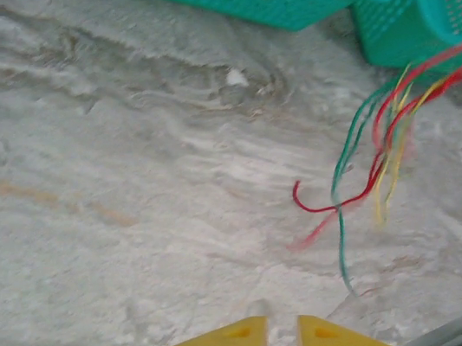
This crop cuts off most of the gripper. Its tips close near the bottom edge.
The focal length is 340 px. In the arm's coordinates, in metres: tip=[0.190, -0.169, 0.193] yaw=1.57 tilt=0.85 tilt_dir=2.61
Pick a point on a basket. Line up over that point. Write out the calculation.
Basket: at (402, 31)
Where the gripper would land: (155, 311)
Gap right in the picture ~ 0.208 m
Gap up in the picture ~ 0.277 m
Picture right, in the arm's axes = (cos(yaw), sin(yaw)) = (cos(1.57), sin(1.57)) = (0.001, 1.000)
Picture up, in the arm's axes = (-sin(yaw), cos(yaw)) = (-1.000, 0.001)
Move = gap right * picture right + gap up * picture up = 0.208 * (0.001, 1.000) + 0.277 * (-1.000, 0.001) = (-0.277, 0.208) m
Goal = tip + move = (0.190, -0.169) + (-0.277, 0.208) = (-0.087, 0.039) m
Distance to move = sqrt((-0.277)**2 + 0.208**2) = 0.346 m
Lined up before the move (within 0.02 m)? 0.346 >= 0.02, so no
